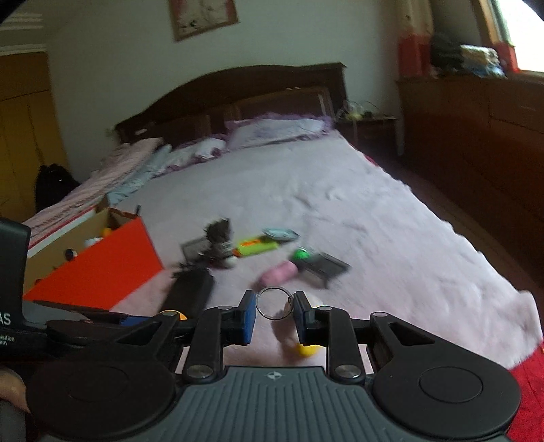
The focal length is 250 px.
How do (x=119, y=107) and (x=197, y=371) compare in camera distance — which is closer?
(x=197, y=371)

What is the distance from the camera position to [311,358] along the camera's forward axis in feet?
0.73

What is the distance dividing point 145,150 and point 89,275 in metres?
1.64

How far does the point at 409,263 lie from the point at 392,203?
0.22m

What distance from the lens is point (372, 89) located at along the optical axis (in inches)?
68.27

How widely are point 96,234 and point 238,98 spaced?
171.9cm

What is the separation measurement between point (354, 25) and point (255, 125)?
1.25 meters

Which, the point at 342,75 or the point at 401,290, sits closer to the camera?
the point at 401,290

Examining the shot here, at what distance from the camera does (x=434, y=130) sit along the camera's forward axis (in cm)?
132.9

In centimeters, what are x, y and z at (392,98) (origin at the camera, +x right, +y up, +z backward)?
(99.4, 116.7, -174.7)

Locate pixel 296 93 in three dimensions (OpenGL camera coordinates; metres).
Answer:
(0.163, 1.108, -1.737)

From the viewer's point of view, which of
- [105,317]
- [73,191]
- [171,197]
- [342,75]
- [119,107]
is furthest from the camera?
[119,107]

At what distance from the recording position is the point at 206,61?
1.70m

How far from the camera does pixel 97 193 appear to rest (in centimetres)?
113.5

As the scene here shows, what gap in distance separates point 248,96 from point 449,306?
203.5cm

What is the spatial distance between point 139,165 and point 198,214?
1.23 meters

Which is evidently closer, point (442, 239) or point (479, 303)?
point (479, 303)

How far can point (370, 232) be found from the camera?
16.93 inches

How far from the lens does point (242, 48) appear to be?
164.6cm

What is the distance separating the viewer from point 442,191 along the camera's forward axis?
138.8 centimetres

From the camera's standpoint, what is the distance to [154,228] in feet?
2.24

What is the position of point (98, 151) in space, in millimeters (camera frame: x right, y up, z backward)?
(-1885, 916, -2111)

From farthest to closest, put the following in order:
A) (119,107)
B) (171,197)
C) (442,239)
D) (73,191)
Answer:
(119,107), (73,191), (171,197), (442,239)
